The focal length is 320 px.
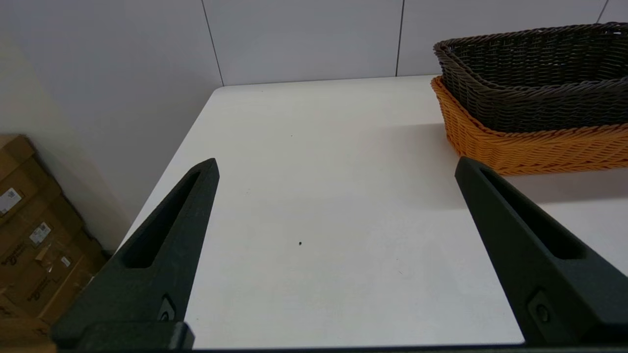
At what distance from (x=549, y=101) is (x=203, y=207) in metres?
0.40

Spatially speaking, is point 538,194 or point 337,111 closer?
point 538,194

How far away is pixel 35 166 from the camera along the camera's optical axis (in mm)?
816

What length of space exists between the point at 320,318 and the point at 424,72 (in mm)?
595

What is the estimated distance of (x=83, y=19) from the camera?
58.6 centimetres

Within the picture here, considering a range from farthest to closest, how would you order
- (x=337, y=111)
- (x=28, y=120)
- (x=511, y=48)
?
(x=28, y=120), (x=337, y=111), (x=511, y=48)

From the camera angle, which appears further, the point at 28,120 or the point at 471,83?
the point at 28,120

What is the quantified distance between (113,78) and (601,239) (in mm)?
861

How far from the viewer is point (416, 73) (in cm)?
70.1

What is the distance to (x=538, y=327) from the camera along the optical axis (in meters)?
0.08

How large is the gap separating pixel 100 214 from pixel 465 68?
1030mm

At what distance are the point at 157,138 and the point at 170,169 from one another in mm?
347

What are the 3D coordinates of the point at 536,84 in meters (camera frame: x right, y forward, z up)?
(0.355, 0.511, 0.158)

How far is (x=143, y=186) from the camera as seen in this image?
2.841 feet

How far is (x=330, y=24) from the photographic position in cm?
62.5

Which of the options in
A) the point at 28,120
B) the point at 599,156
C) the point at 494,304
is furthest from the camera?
the point at 28,120

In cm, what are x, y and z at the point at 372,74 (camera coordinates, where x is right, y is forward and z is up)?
(11.7, 69.8, 23.6)

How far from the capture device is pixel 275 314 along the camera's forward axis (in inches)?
11.93

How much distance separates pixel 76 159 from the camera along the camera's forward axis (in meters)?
0.80

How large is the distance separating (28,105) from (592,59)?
110.2 centimetres

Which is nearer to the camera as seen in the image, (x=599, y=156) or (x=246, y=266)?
(x=246, y=266)

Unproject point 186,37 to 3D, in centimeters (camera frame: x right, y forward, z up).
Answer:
(-26.2, 62.2, 28.5)

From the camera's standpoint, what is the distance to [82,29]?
0.60m
